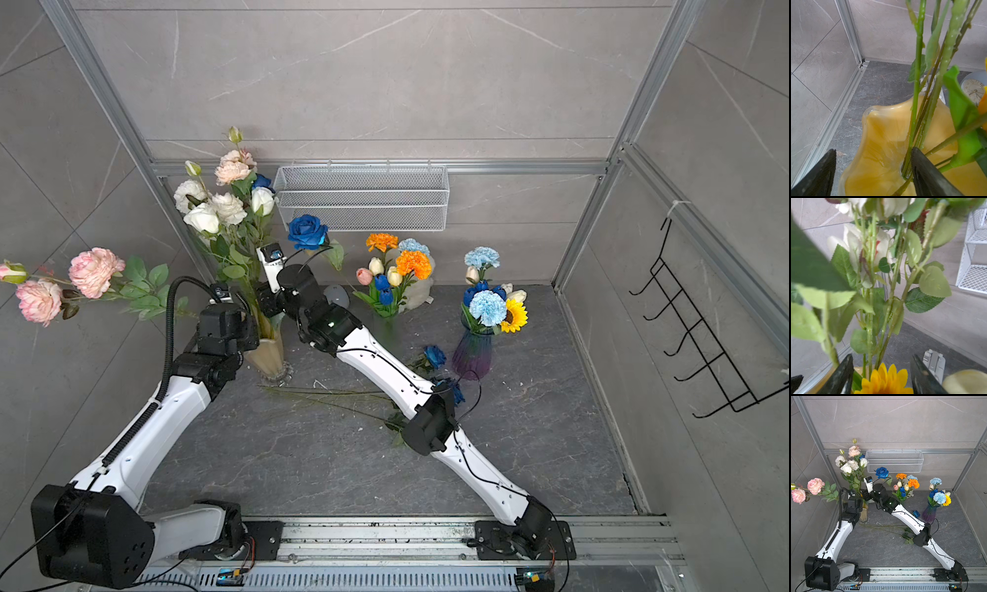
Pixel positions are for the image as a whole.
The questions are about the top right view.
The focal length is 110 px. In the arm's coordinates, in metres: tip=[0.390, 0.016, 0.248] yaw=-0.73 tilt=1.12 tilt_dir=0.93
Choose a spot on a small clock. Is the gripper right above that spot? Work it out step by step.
Small clock: at (974, 90)
Where the gripper would land: (888, 172)
Error right in the image ≈ 0.243 m
Error up in the image ≈ 0.161 m
Image right, in the arm's axes = (cos(yaw), sin(yaw)) = (cos(-0.73), sin(-0.73)) = (0.745, -0.667)
Image up, in the arm's axes = (-sin(yaw), cos(yaw)) = (0.667, 0.745)
Move = error right · image right + error up · image up = 0.243 · (0.745, -0.667) + 0.161 · (0.667, 0.745) = (0.288, -0.042) m
New position = tip + move = (0.390, 0.016) + (0.288, -0.042) = (0.678, -0.026) m
Length of the move = √(0.288² + (-0.042)²) = 0.291 m
Lined up (within 0.02 m)? 0.291 ≥ 0.02, so no
